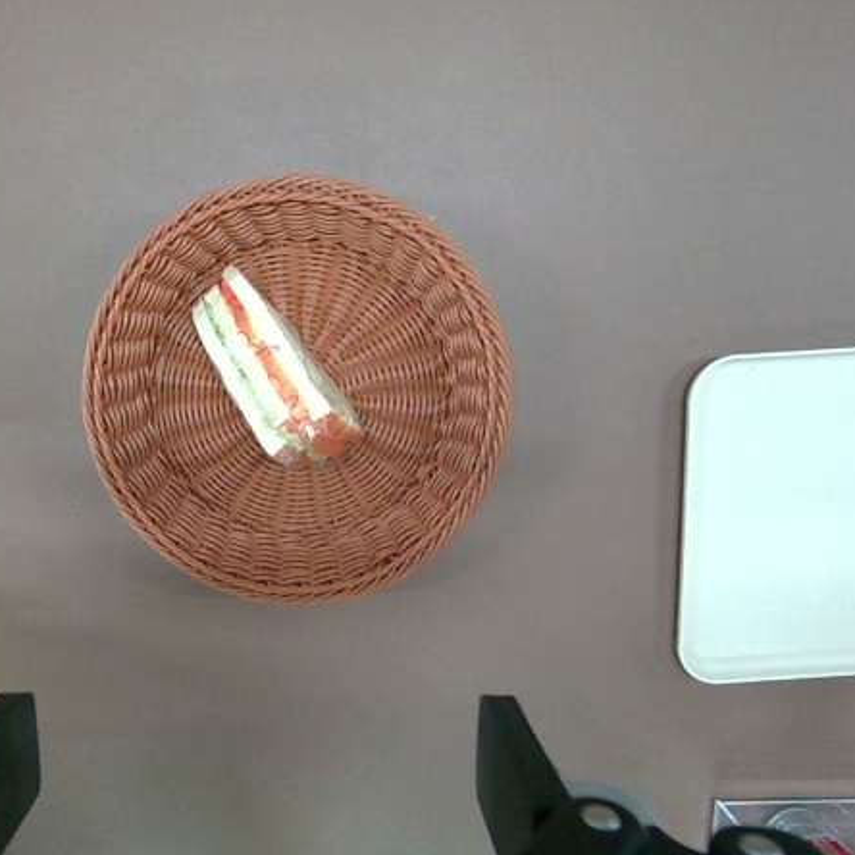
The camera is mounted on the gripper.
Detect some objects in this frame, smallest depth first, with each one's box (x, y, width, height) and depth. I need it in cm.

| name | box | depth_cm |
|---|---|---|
| wrapped sandwich | [193, 266, 171, 198] | 44.6 |
| brown wicker basket | [83, 175, 427, 428] | 53.7 |

